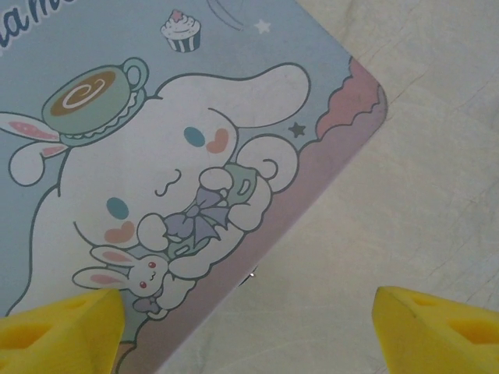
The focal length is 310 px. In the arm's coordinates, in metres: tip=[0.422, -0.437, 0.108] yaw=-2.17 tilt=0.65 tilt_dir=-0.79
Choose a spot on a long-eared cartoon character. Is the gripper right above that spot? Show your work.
Long-eared cartoon character: at (158, 177)
Going straight down, the gripper lands at: (243, 299)
Error right in the picture: about -0.029 m
Error up in the picture: about 0.041 m
Picture right, in the arm's axes = (cos(yaw), sin(yaw)) = (cos(-2.17), sin(-2.17)) = (-0.564, -0.826)
Picture up, in the arm's axes = (-sin(yaw), cos(yaw)) = (0.826, -0.564)
Move = error right * picture right + error up * picture up = -0.029 * (-0.564, -0.826) + 0.041 * (0.826, -0.564) = (0.050, 0.001) m
Target = tip + move = (0.422, -0.437) + (0.050, 0.001) = (0.472, -0.436) m
Length of the move = sqrt(0.050^2 + 0.001^2) = 0.050 m
Lined up (within 0.02 m)? 0.050 >= 0.02, so no
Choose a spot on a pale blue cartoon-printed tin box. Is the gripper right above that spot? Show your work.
Pale blue cartoon-printed tin box: at (160, 118)
Going straight down, the gripper lands at: (243, 299)
Error right in the picture: about -0.029 m
Error up in the picture: about 0.060 m
Picture right, in the arm's axes = (cos(yaw), sin(yaw)) = (cos(-2.17), sin(-2.17)) = (-0.564, -0.826)
Picture up, in the arm's axes = (-sin(yaw), cos(yaw)) = (0.826, -0.564)
Move = error right * picture right + error up * picture up = -0.029 * (-0.564, -0.826) + 0.060 * (0.826, -0.564) = (0.066, -0.010) m
Target = tip + move = (0.422, -0.437) + (0.066, -0.010) = (0.488, -0.447) m
Length of the move = sqrt(0.066^2 + (-0.010)^2) = 0.067 m
Lined up (within 0.02 m)? 0.067 >= 0.02, so no
